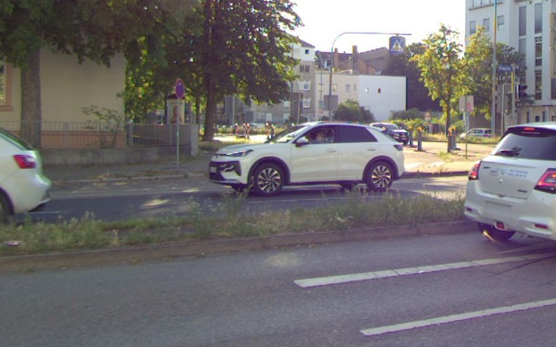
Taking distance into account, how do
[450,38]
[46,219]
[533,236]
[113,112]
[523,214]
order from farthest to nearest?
[450,38] → [113,112] → [46,219] → [533,236] → [523,214]

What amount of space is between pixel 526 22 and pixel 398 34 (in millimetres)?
43457

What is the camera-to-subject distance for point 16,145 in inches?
344

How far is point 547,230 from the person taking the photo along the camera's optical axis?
6072mm

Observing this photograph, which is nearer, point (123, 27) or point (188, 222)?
point (188, 222)

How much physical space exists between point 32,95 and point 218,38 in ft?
62.9

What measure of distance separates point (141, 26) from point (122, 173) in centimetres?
432

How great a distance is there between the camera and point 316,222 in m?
7.91

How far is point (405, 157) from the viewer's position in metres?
14.5

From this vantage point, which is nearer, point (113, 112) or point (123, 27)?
point (123, 27)

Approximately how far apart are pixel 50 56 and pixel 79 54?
2.26 metres

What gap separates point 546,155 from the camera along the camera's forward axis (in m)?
6.26

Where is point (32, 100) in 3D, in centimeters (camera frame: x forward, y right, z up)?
(2194, -766, 232)

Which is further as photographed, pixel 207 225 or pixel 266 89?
pixel 266 89

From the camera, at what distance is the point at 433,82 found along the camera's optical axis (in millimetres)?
53156

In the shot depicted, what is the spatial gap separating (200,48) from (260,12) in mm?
4259

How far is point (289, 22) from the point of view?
41865 mm

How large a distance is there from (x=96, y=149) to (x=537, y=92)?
55.4 m

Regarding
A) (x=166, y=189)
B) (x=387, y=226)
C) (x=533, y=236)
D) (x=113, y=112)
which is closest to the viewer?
(x=533, y=236)

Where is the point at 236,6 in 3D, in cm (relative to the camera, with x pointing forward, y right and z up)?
(3865, -244, 971)

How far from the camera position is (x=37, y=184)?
28.7ft

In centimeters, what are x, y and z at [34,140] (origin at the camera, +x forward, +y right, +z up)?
(882, -304, 43)

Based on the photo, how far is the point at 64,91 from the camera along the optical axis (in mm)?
24884
